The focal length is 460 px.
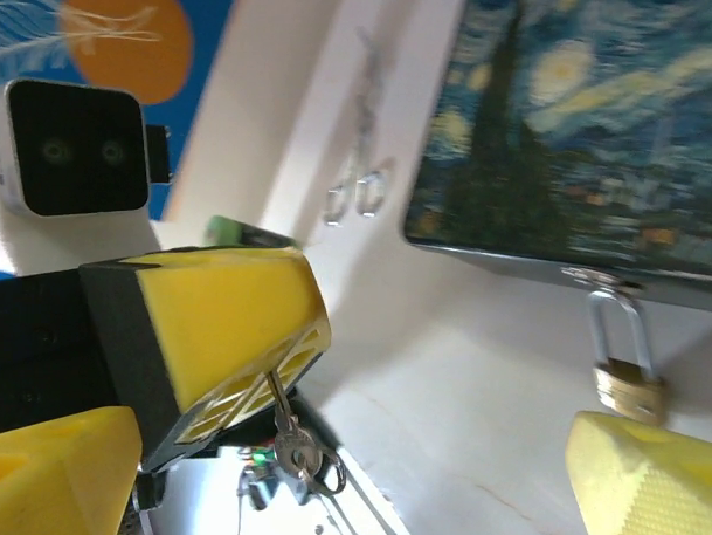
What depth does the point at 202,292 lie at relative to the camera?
0.104 metres

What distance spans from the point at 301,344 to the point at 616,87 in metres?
0.170

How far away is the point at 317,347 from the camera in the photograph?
0.130m

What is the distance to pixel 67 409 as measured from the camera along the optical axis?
130 mm

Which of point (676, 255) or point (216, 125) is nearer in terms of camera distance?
point (676, 255)

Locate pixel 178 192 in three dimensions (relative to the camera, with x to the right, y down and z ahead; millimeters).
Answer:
(-267, -112, 680)

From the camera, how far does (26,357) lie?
0.125m

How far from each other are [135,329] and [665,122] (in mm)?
191

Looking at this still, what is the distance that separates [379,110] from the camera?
0.504m

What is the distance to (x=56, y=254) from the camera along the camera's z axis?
14.8cm

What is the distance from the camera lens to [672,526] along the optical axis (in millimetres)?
66

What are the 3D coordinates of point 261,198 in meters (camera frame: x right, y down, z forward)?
(-0.155, -0.112, 0.744)

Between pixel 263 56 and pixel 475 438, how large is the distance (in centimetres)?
61.7

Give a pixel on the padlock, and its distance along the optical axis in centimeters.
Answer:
(627, 384), 21.4 centimeters

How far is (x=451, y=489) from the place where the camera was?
30.7 cm

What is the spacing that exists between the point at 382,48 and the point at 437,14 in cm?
9.0

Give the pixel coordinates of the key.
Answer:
(281, 422)

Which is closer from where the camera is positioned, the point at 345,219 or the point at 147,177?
the point at 147,177

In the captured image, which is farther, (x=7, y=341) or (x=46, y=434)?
(x=7, y=341)

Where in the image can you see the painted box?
(585,127)
